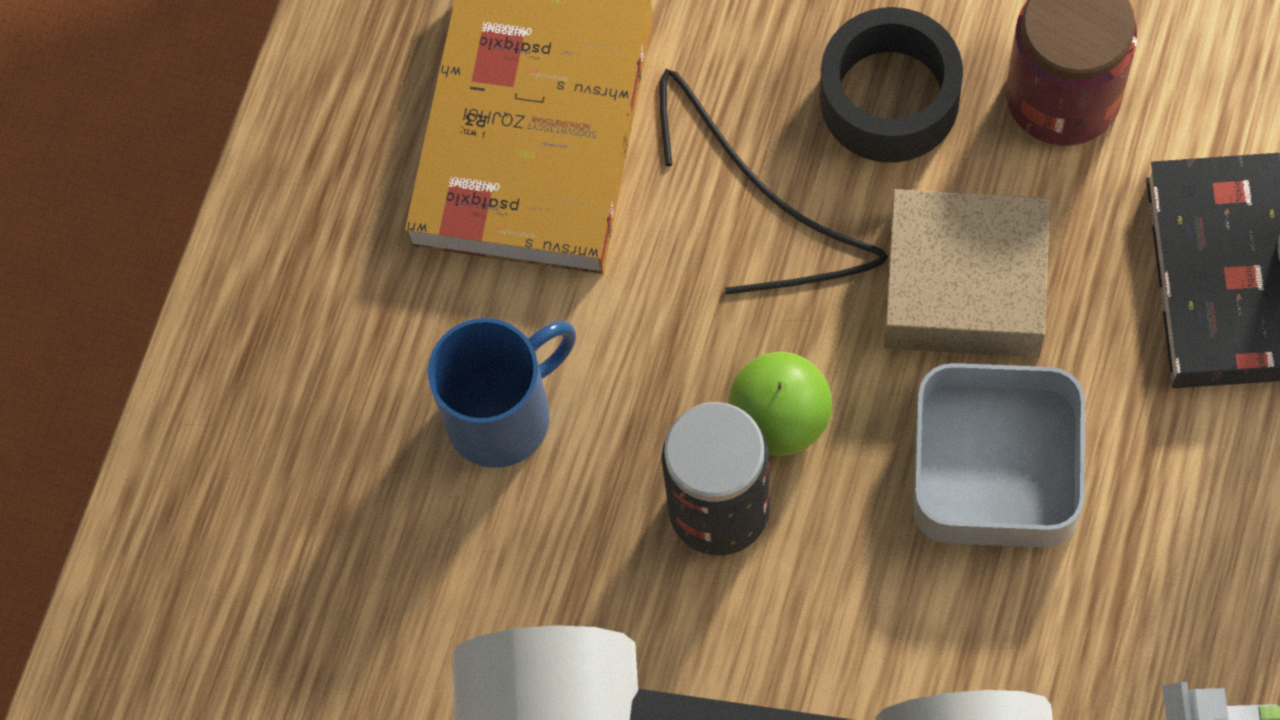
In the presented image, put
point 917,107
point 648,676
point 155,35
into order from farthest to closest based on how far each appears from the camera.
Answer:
point 155,35 > point 917,107 > point 648,676

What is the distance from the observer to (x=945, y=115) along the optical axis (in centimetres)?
208.6

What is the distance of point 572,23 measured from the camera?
2140mm

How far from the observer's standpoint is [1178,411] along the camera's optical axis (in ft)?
6.73

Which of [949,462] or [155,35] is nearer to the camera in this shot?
[949,462]

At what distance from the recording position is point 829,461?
205.0cm

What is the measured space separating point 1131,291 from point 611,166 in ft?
1.26

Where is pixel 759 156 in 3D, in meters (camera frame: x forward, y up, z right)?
(2.132, 0.149, 0.088)

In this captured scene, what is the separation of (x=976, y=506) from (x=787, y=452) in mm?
138

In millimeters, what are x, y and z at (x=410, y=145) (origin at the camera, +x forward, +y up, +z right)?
(2149, 159, -170)

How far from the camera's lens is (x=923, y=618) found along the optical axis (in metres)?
2.01

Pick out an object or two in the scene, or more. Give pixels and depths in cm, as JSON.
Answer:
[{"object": "mug", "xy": [494, 384], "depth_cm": 207.8}, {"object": "tray", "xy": [999, 455], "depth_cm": 204.2}]

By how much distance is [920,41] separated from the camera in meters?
2.12

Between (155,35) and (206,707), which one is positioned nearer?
(206,707)

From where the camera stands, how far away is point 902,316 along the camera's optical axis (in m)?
2.03

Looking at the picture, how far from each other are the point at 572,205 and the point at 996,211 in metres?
0.30

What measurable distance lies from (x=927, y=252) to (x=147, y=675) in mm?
621

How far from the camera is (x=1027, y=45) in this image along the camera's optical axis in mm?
2021
